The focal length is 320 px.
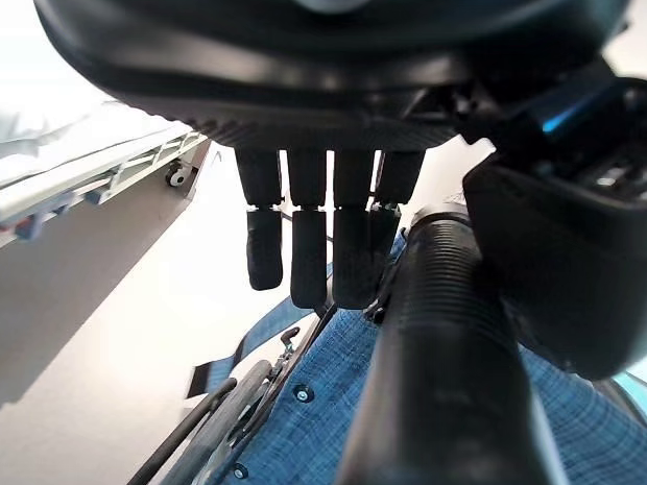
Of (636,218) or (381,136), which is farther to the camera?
(381,136)

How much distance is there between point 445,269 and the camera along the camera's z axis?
92 mm

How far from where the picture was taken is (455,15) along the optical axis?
44 millimetres

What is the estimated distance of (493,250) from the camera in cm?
6.7

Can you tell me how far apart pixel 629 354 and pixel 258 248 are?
0.382 ft

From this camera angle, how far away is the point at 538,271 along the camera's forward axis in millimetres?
58

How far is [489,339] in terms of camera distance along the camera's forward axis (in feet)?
0.215

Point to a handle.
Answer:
[439,348]

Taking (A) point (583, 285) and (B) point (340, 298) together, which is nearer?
(A) point (583, 285)

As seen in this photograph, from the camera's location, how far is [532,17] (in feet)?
0.145

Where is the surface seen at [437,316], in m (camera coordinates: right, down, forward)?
(0.025, 0.016, 0.068)

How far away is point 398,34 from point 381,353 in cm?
5.6

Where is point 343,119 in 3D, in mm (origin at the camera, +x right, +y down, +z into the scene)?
(4, -24, 62)

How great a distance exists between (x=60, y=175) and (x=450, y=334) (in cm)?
52.2

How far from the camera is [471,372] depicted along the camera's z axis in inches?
2.30

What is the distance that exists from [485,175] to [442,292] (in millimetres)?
29

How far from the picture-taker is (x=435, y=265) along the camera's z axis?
0.098 m
